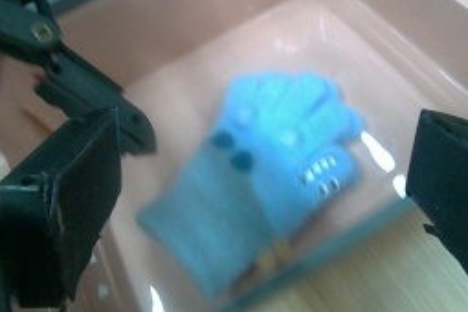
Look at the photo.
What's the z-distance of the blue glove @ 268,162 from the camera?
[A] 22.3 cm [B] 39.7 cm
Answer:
[A] 22.3 cm
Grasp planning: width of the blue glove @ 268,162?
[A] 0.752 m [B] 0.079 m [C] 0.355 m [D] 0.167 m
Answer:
[B] 0.079 m
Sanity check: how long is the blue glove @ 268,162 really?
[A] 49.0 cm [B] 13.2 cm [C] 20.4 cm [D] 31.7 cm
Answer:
[B] 13.2 cm
